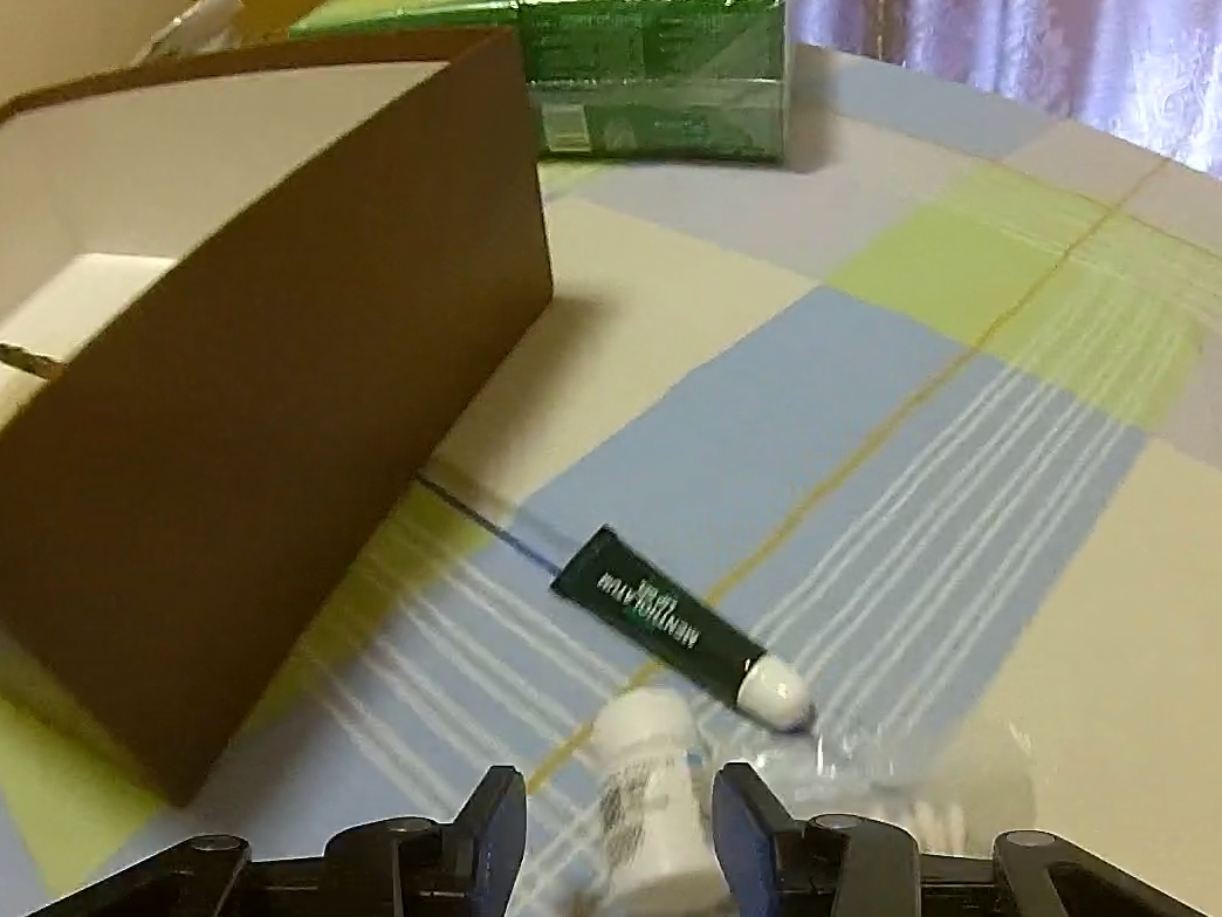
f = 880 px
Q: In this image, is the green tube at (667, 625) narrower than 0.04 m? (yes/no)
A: yes
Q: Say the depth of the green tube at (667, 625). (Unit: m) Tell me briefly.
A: The green tube at (667, 625) has a depth from the camera of 0.230 m.
